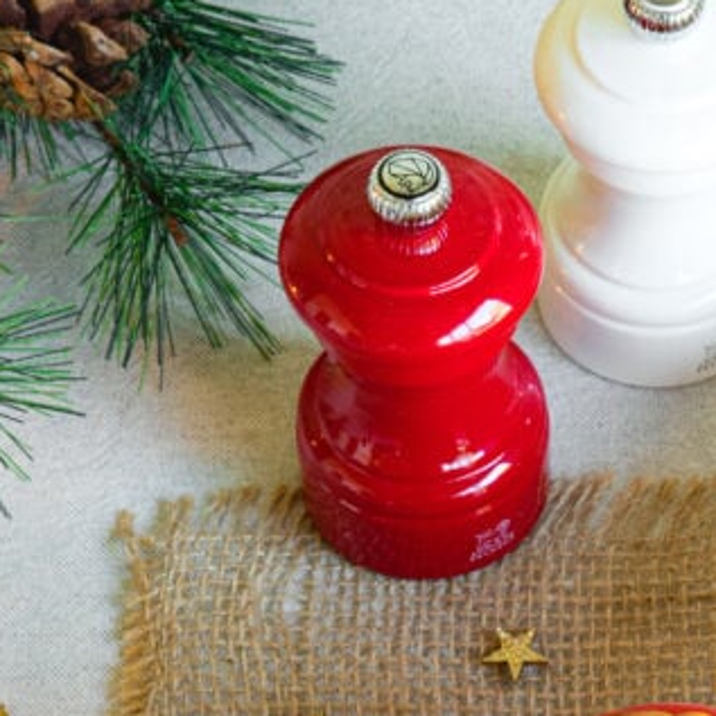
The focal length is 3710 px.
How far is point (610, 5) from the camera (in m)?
0.791
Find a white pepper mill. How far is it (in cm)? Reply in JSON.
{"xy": [658, 170], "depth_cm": 79.4}
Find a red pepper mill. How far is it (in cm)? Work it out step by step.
Pixel: (418, 360)
Opposite edges: (405, 147), (432, 574)
Size in the image = sqrt((432 - 405)^2 + (574 - 147)^2) = 428 px
True size ≈ 8.9 cm
Depth = focal length * true size / size in the image = 3710 * 8.9 / 428 = 77.1 cm
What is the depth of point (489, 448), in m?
0.802
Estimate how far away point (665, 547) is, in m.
0.833
